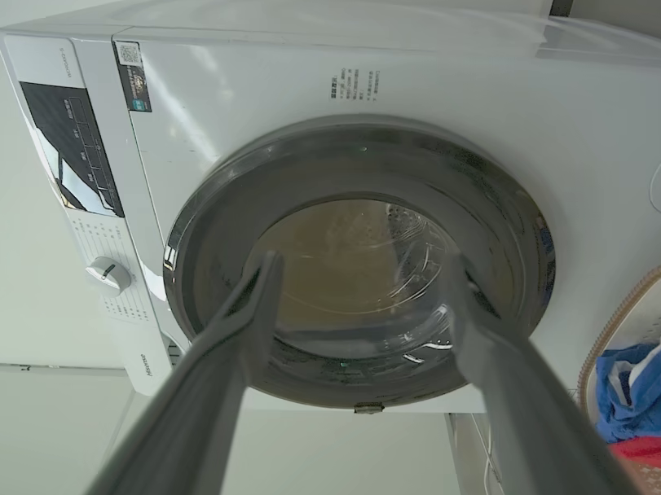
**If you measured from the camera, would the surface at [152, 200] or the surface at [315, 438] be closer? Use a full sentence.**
Between the surface at [152, 200] and the surface at [315, 438], the lens is nearest to the surface at [152, 200].

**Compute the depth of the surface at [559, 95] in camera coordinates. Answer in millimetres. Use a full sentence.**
Judging by eye, the surface at [559, 95] is 381 millimeters from the camera.

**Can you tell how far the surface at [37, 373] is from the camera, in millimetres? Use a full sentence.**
The range from the camera to the surface at [37, 373] is 1550 millimeters.

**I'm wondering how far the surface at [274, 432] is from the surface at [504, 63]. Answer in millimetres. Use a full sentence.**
The estimated distance from the surface at [274, 432] to the surface at [504, 63] is 1365 millimeters.

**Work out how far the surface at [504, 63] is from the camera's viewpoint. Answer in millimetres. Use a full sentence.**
Measured from the camera, the surface at [504, 63] is 365 millimeters away.

